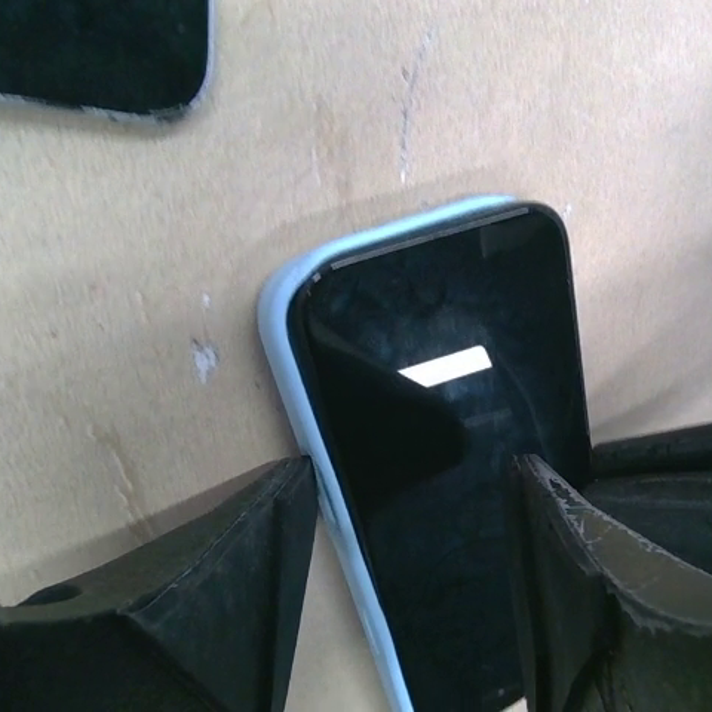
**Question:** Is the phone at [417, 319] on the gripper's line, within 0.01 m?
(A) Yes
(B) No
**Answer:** (B)

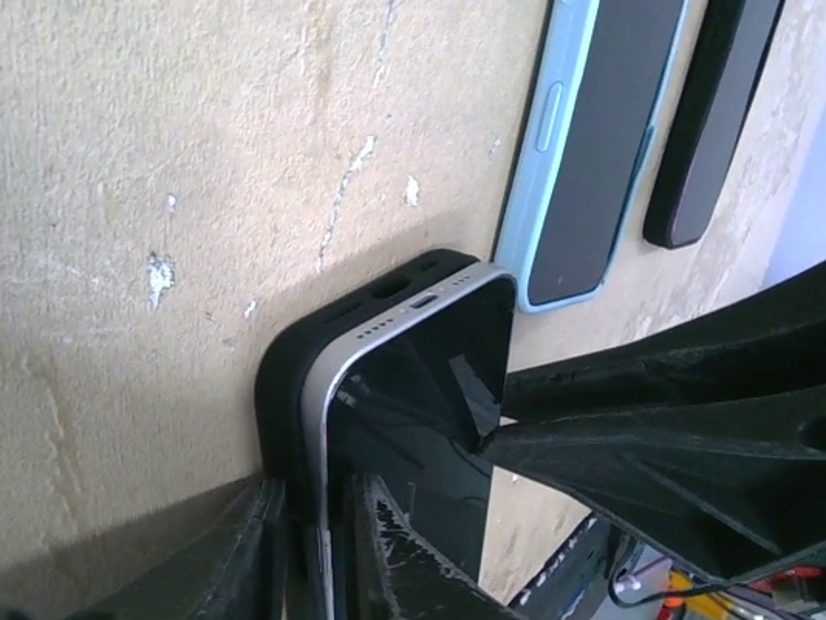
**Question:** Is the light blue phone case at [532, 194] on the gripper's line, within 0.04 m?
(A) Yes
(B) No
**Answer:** (B)

